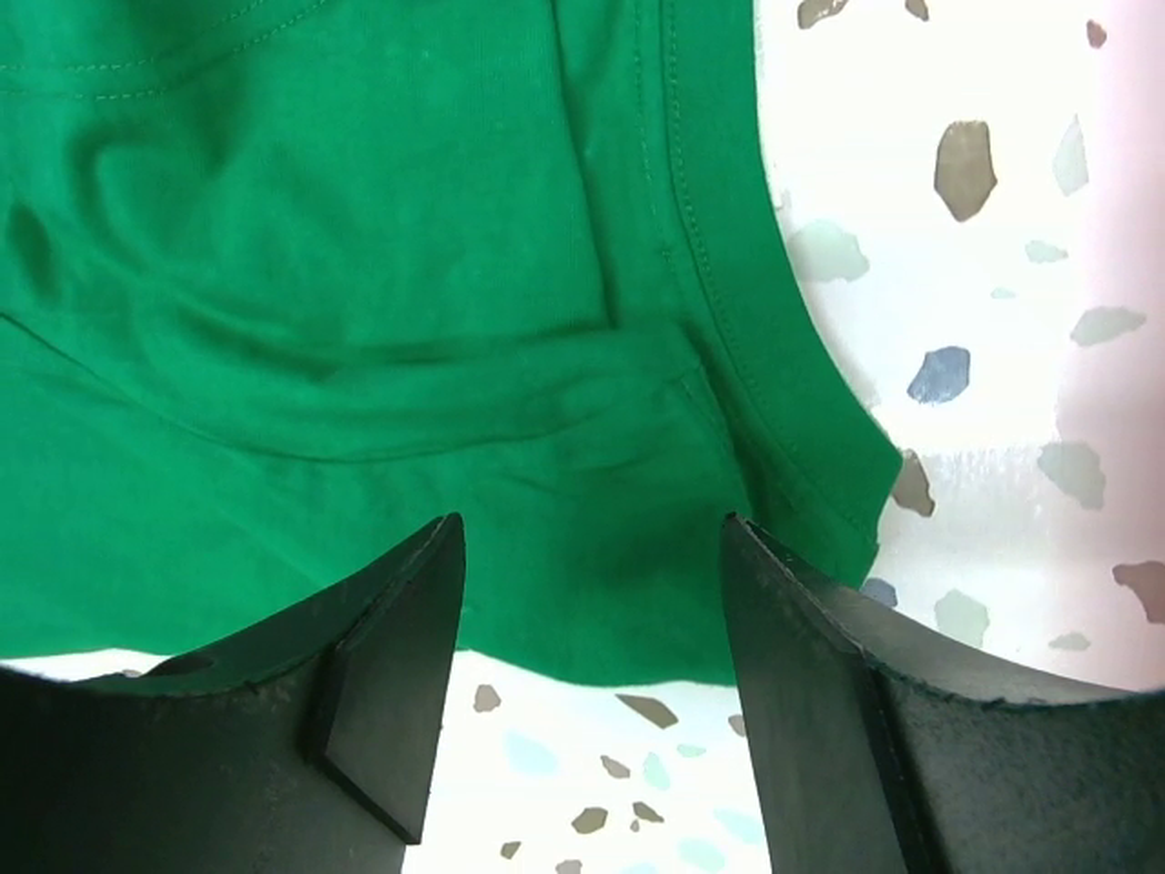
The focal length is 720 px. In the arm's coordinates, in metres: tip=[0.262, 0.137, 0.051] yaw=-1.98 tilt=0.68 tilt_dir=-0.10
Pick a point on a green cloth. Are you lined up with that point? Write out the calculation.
Green cloth: at (361, 268)
Where the gripper would land if lowered vertically: (627, 485)
Error right in the image ≈ -0.070 m
Error up in the image ≈ 0.055 m
Image right, in the arm's axes = (cos(yaw), sin(yaw)) = (cos(-1.98), sin(-1.98)) = (-0.398, -0.917)
Image up, in the arm's axes = (-sin(yaw), cos(yaw)) = (0.917, -0.398)
Move = error right × image right + error up × image up = -0.070 × (-0.398, -0.917) + 0.055 × (0.917, -0.398) = (0.078, 0.042) m
New position = tip + move = (0.262, 0.137) + (0.078, 0.042) = (0.340, 0.179) m
Distance to move = √(0.078² + 0.042²) = 0.089 m
Lined up (within 0.02 m)? 0.089 ≥ 0.02, so no
